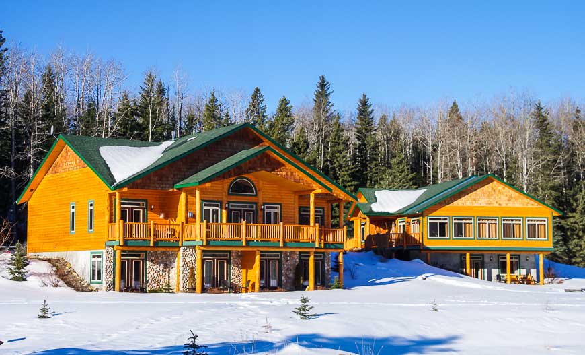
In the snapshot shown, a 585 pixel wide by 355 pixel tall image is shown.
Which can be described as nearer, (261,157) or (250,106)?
(261,157)

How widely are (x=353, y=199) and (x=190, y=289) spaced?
9.17 m

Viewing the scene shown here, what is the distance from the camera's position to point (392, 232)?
166 ft

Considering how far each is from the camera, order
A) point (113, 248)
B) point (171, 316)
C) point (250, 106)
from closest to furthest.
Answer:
point (171, 316)
point (113, 248)
point (250, 106)

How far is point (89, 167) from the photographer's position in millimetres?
33031

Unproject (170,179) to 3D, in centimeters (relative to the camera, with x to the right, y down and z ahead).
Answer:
(-518, 9, 3300)

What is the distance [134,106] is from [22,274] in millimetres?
37018

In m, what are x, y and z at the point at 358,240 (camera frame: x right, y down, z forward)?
(4.31, 4.11, 51.09)

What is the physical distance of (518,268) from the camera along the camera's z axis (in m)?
48.8

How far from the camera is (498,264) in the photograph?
4872 centimetres

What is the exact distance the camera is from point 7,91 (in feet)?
192

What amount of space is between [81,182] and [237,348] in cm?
1981

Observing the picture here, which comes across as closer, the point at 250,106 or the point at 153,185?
the point at 153,185

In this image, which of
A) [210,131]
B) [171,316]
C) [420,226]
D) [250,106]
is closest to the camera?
[171,316]

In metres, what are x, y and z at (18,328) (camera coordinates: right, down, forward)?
(-6.80, 3.74, 19.28)

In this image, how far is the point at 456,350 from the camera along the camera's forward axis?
63.7ft

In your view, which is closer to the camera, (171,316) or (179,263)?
(171,316)

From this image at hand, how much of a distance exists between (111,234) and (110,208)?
1.32 meters

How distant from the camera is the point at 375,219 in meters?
50.5

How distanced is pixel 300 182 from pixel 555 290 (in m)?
16.2

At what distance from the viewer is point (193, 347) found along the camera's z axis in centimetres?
1464

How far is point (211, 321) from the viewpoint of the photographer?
21.5 meters

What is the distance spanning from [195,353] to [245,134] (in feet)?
71.9
